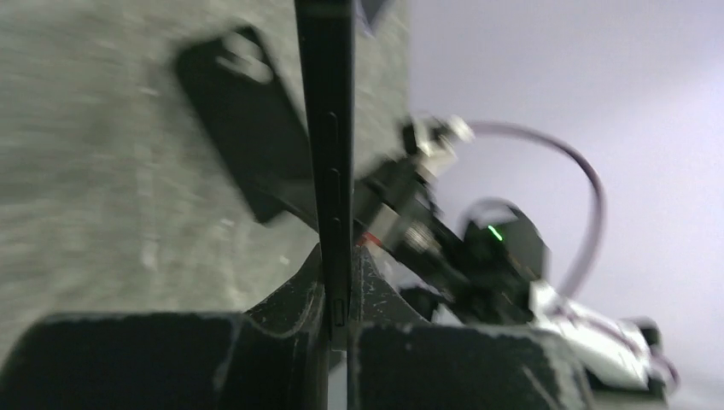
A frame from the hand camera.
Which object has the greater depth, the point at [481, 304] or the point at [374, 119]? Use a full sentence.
Out of the point at [481, 304] and the point at [374, 119], the one further from the camera is the point at [374, 119].
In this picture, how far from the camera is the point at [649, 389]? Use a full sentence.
From where the picture was taken, the point at [649, 389] is about 41.5 centimetres away.
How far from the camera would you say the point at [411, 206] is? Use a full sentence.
The range from the camera to the point at [411, 206] is 32.6 centimetres.
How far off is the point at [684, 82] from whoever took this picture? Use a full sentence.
The range from the camera to the point at [684, 82] is 61.6 centimetres.
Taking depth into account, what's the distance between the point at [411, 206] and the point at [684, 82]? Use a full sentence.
A straight line from the point at [411, 206] to the point at [684, 82] would be 61.6 centimetres long.
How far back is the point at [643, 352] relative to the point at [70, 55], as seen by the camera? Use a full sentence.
From the viewpoint, the point at [643, 352] is farther than the point at [70, 55] by approximately 16.8 centimetres.
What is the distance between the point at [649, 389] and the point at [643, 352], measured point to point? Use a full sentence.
The estimated distance from the point at [643, 352] to the point at [649, 389] is 4.0 centimetres.
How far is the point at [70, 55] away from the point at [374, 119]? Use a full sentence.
distance from the point at [70, 55] to the point at [374, 119] is roughly 47.8 centimetres
